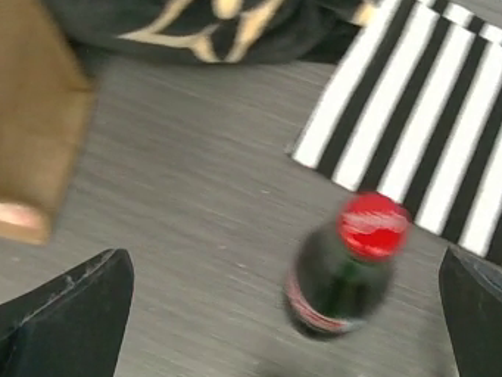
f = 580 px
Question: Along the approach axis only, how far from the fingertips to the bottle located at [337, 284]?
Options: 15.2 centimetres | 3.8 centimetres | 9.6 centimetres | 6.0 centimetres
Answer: 6.0 centimetres

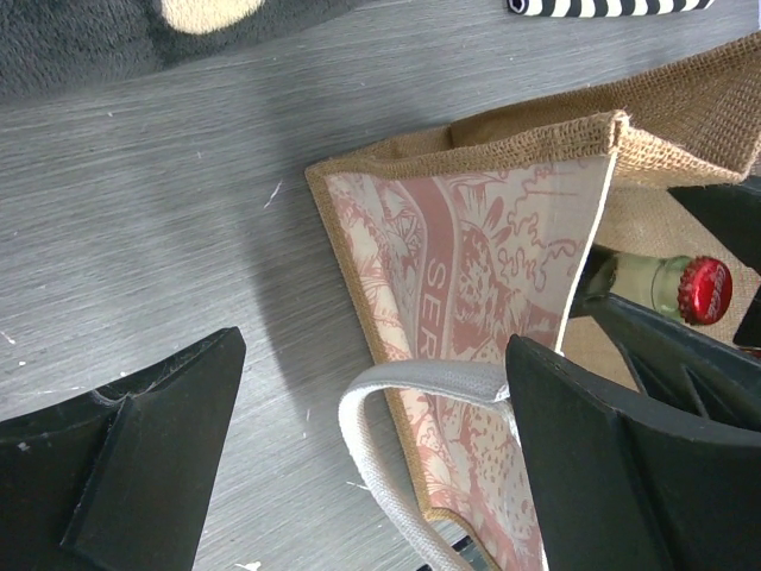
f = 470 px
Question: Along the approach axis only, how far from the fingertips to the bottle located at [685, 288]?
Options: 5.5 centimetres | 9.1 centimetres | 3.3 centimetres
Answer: 3.3 centimetres

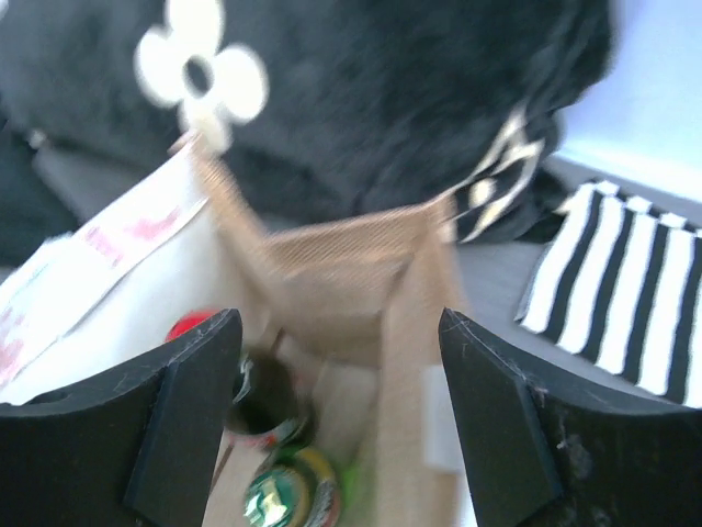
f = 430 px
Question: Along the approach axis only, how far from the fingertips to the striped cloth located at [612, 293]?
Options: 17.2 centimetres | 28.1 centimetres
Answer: 17.2 centimetres

